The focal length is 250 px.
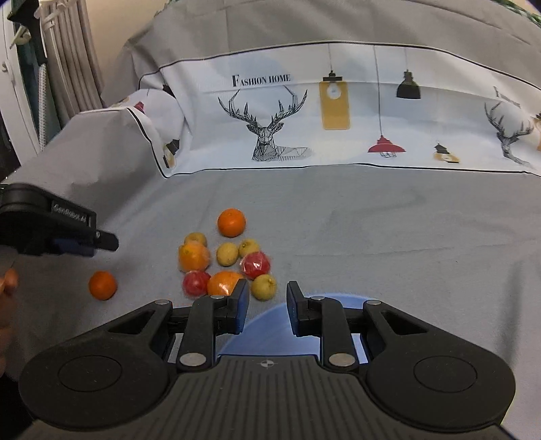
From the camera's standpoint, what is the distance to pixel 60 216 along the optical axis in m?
0.133

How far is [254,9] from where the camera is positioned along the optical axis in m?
0.405

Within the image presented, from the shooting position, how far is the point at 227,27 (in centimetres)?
43.4

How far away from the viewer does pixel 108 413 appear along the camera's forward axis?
33mm

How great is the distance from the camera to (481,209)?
29.9cm

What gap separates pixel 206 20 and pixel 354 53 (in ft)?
1.126

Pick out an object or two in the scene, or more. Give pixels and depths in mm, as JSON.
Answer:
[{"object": "blue plate", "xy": [271, 325], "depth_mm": 216}]

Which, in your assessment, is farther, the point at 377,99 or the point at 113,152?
the point at 377,99

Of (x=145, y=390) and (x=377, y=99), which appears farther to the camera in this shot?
(x=377, y=99)

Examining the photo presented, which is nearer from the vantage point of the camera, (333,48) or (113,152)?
(113,152)

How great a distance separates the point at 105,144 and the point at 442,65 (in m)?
0.669

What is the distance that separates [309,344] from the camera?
20.9cm

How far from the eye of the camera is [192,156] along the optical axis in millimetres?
540

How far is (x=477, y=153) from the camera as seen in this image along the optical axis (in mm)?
411

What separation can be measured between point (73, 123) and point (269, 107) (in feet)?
1.410

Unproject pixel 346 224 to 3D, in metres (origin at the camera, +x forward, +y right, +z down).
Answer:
(0.326, 0.103, -0.003)

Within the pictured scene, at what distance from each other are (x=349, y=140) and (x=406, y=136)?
0.132 meters

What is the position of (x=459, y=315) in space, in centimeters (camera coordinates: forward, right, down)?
(19.8, 20.1, 9.3)
